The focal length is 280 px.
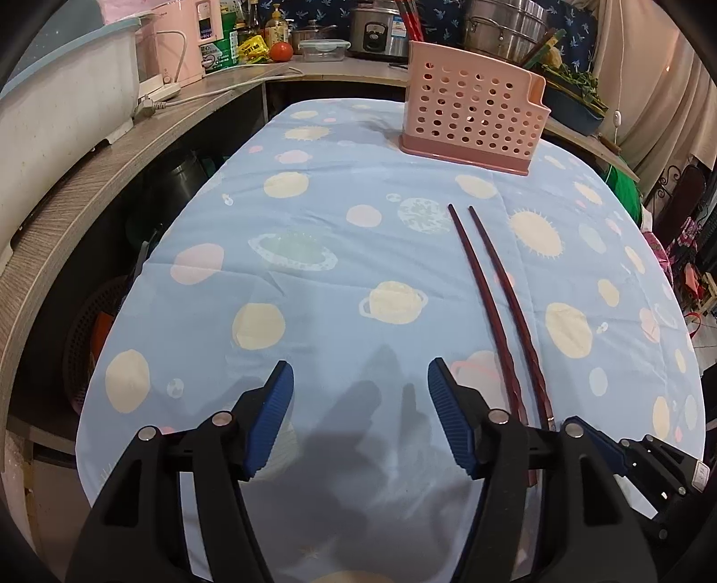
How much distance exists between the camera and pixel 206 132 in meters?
0.449

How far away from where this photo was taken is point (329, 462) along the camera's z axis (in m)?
0.123

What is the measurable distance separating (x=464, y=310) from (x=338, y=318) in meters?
0.086

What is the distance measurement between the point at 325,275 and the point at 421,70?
24.9cm

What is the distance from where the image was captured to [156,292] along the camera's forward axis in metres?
0.175

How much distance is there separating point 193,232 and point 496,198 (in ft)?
1.008

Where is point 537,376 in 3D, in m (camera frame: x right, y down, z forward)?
(0.119, 0.057, 0.150)

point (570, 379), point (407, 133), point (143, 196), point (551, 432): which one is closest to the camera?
point (551, 432)

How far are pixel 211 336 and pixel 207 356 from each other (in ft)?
0.048

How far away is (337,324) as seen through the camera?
0.171 metres

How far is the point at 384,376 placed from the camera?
6.01 inches

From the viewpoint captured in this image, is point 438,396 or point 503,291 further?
point 503,291

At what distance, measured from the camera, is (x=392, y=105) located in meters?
0.439

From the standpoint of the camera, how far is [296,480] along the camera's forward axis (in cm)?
11.6

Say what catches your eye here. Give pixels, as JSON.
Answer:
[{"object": "counter", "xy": [90, 189]}, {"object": "tomato", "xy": [282, 50]}, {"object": "pink appliance", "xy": [179, 40]}]

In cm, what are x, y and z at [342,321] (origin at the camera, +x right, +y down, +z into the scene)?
(-1.0, 1.9, 17.2)

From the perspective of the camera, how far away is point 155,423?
0.122m

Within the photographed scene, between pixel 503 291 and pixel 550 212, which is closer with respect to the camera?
pixel 503 291
